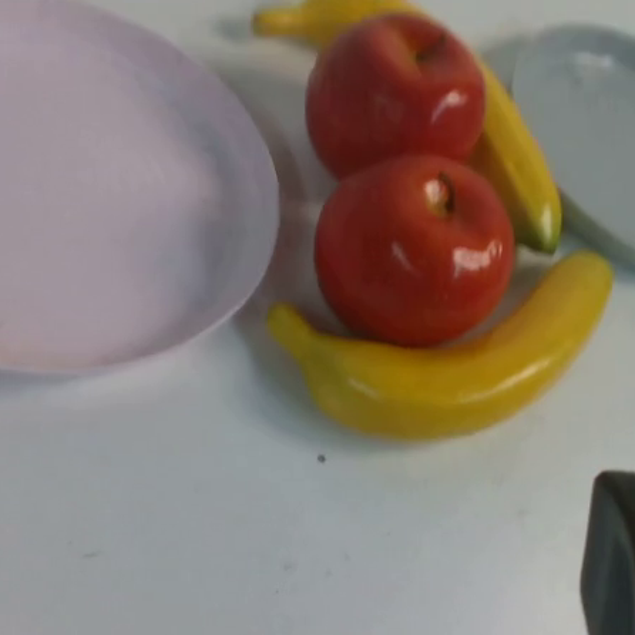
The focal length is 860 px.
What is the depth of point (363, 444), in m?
0.349
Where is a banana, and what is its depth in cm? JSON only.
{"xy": [385, 390], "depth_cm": 32.4}
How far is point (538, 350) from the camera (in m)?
0.353
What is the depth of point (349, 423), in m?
0.334
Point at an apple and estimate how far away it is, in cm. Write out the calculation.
Location: (393, 86)
Opposite edges: (306, 104), (481, 78)
Size in the image = sqrt((481 - 306)**2 + (104 - 78)**2) = 177 px
Real size ~ 7.7 cm
Distance from the camera = focal length * real size / size in the image = 860 * 7.7 / 177 = 37.4 cm
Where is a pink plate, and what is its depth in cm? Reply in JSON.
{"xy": [80, 191], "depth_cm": 35.3}
